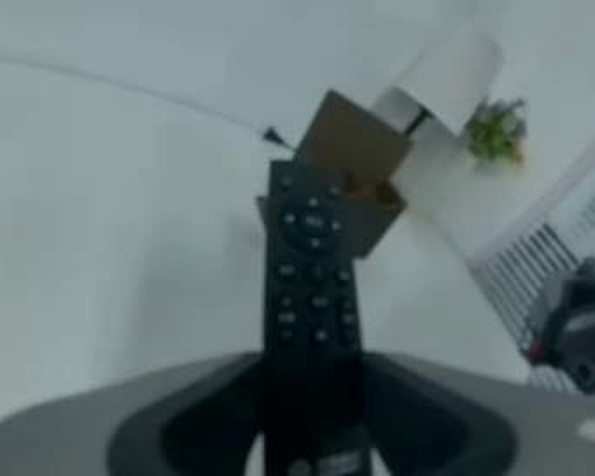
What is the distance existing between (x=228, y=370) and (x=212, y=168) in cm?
28.9

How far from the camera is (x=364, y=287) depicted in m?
0.336

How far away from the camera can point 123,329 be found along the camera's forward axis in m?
0.158

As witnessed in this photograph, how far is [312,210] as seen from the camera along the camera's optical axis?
0.119 meters

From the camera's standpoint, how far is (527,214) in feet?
1.759

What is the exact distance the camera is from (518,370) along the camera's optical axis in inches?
17.82

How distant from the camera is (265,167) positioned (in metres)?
0.394

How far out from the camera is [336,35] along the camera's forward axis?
37.5 centimetres

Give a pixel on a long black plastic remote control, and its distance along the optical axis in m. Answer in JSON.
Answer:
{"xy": [314, 303], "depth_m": 0.103}

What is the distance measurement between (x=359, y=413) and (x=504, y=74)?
81.5 centimetres

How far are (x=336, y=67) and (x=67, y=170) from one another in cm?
44.0

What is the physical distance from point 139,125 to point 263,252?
23.5 cm

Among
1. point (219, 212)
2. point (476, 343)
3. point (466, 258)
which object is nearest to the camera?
point (219, 212)

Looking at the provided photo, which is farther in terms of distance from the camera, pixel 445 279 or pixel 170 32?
pixel 445 279

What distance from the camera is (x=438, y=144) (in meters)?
0.623

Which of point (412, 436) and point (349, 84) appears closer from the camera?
point (412, 436)

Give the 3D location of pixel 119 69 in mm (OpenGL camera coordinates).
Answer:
(-279, 258, -322)

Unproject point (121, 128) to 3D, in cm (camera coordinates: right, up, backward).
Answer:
(-21.9, 13.2, -27.8)
